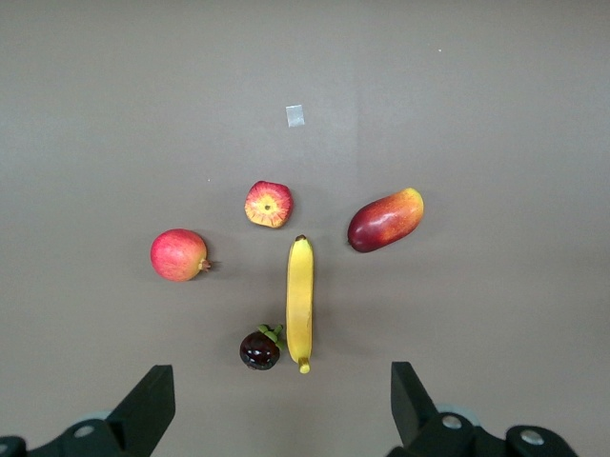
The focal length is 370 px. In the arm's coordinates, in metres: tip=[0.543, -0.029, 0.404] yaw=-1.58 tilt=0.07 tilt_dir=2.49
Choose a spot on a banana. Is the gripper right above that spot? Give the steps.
Banana: at (299, 285)
Going straight down, the gripper lands at: (312, 234)
Error right in the picture ≈ -0.019 m
Error up in the picture ≈ -0.069 m
Picture right, in the arm's axes = (cos(yaw), sin(yaw)) = (cos(-1.58), sin(-1.58)) = (-0.009, -1.000)
Picture up, in the arm's axes = (-sin(yaw), cos(yaw)) = (1.000, -0.009)
Move = error right * picture right + error up * picture up = -0.019 * (-0.009, -1.000) + (-0.069) * (1.000, -0.009) = (-0.069, 0.020) m
New position = tip + move = (0.543, -0.029) + (-0.069, 0.020) = (0.474, -0.009) m
Distance to move = sqrt((-0.069)^2 + 0.020^2) = 0.072 m
Lined up (within 0.02 m)? 0.072 >= 0.02, so no
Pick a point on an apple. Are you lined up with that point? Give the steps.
Apple: at (270, 202)
Going straight down, the gripper lands at: (312, 234)
Error right in the picture ≈ -0.055 m
Error up in the picture ≈ 0.055 m
Picture right, in the arm's axes = (cos(yaw), sin(yaw)) = (cos(-1.58), sin(-1.58)) = (-0.009, -1.000)
Picture up, in the arm's axes = (-sin(yaw), cos(yaw)) = (1.000, -0.009)
Move = error right * picture right + error up * picture up = -0.055 * (-0.009, -1.000) + 0.055 * (1.000, -0.009) = (0.055, 0.055) m
New position = tip + move = (0.543, -0.029) + (0.055, 0.055) = (0.598, 0.026) m
Distance to move = sqrt(0.055^2 + 0.055^2) = 0.078 m
Lined up (within 0.02 m)? 0.078 >= 0.02, so no
